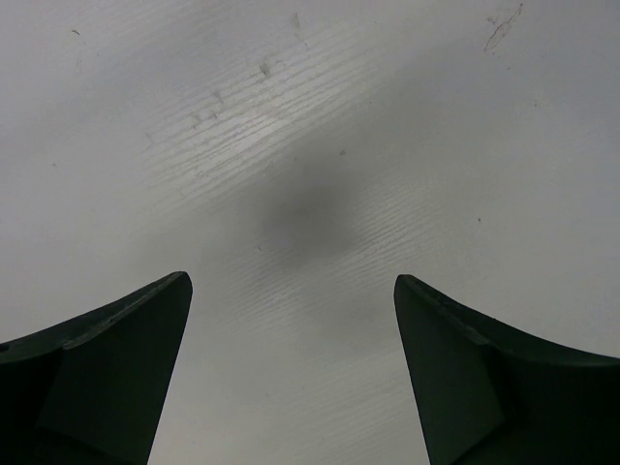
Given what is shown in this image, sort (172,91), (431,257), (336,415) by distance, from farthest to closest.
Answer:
1. (336,415)
2. (431,257)
3. (172,91)

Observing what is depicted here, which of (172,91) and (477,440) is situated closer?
(477,440)

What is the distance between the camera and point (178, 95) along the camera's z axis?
0.208 m

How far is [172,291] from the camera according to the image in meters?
0.134

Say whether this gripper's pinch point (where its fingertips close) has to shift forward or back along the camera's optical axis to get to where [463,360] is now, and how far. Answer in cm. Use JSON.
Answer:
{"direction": "back", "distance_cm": 6.1}

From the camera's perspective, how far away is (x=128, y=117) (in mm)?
210

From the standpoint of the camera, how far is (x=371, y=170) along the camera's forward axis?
0.720ft

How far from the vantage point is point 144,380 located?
0.110m

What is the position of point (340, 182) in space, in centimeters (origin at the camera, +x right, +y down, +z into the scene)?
(2.0, -3.3, 22.1)

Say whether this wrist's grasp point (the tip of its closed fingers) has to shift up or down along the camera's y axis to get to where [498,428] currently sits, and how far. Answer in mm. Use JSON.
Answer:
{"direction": "down", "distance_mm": 20}

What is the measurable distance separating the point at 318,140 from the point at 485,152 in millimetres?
98

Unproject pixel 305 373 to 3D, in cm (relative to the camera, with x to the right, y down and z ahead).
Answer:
(0.0, 9.0, 25.2)

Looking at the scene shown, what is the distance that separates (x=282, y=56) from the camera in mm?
204

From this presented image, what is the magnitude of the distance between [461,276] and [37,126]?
0.870 feet

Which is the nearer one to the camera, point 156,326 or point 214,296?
point 156,326

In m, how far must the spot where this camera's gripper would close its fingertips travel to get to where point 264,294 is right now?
0.092

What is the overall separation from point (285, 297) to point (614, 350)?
0.223m

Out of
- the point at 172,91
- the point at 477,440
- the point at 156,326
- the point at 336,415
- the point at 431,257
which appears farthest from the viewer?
the point at 336,415

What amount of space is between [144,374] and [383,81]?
183 millimetres

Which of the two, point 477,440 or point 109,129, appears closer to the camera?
point 477,440

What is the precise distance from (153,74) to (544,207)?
240mm

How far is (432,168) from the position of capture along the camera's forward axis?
22.0 cm

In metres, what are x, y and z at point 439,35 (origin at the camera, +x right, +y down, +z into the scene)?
(0.072, -0.110, 0.202)

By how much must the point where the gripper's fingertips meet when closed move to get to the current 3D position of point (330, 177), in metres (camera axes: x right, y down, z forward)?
(0.020, -0.052, 0.071)

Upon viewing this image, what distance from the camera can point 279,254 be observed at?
23.1 cm

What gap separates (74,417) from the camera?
0.076 meters

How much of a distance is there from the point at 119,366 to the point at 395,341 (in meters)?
0.188
